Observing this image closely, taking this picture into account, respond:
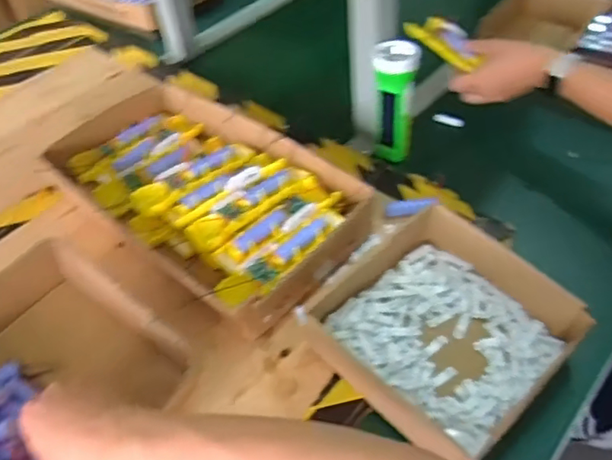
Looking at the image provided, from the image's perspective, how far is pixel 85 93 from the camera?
0.986 meters

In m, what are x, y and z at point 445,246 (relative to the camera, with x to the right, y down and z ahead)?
(0.160, 0.019, 0.660)

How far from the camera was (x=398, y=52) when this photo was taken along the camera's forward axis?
2.340 feet

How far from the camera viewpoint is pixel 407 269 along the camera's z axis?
652 millimetres

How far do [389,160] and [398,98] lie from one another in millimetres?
113

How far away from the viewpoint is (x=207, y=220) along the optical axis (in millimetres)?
673

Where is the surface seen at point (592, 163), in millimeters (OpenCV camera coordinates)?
(403, -94, 811)

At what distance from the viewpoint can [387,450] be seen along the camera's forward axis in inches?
14.69

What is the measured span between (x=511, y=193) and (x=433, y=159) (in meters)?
0.136

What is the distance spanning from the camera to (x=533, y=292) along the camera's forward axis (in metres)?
0.603

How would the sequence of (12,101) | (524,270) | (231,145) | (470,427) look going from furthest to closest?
(12,101), (231,145), (524,270), (470,427)

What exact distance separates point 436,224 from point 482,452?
259 mm

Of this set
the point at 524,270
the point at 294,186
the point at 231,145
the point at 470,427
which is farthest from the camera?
the point at 231,145

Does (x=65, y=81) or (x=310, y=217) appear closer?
(x=310, y=217)

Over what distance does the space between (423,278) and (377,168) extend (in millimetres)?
223

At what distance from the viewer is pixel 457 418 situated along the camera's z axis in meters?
0.548

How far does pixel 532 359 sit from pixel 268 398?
272mm

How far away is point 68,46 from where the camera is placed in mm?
1131

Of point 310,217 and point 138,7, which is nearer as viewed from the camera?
point 310,217

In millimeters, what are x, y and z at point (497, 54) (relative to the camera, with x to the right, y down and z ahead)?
(264, -242, 797)

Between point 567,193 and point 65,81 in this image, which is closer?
point 567,193

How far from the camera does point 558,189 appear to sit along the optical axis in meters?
0.841

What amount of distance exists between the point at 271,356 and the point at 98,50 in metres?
0.777
